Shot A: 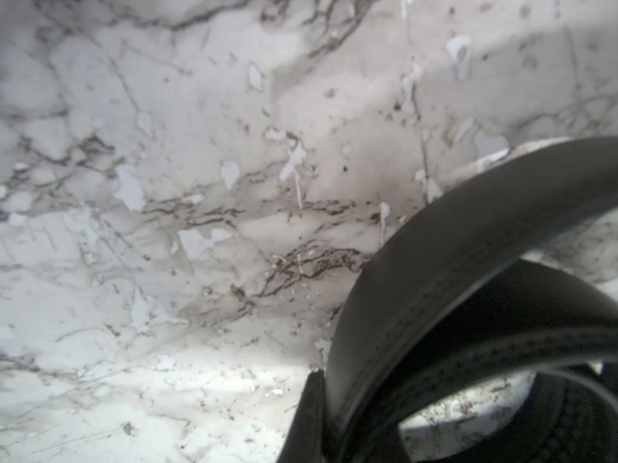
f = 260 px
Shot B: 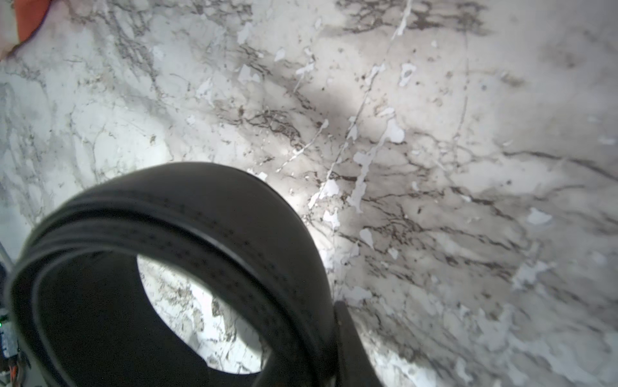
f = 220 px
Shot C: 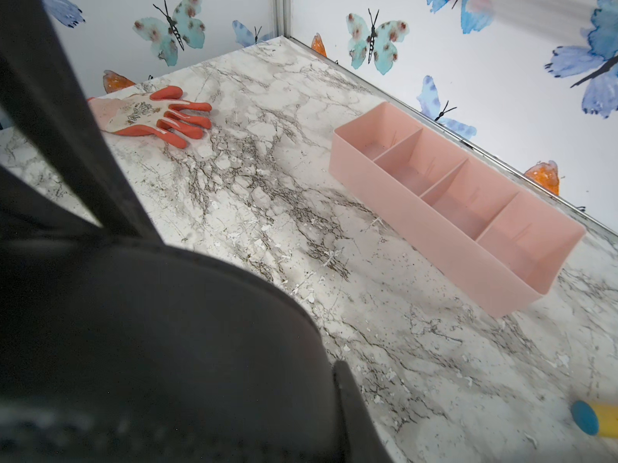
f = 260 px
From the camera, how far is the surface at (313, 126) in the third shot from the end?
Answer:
The camera is 7.6 cm from the surface at (313, 126) in the third shot from the end.
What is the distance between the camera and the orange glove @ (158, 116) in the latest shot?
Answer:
Maybe 42.5 cm.
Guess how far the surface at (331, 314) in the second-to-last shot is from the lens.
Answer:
7.2 cm or so.
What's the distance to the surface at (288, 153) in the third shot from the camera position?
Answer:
Depth: 42.8 cm.
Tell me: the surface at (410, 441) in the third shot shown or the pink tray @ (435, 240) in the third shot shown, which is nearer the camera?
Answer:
The surface at (410, 441) in the third shot shown is in front.
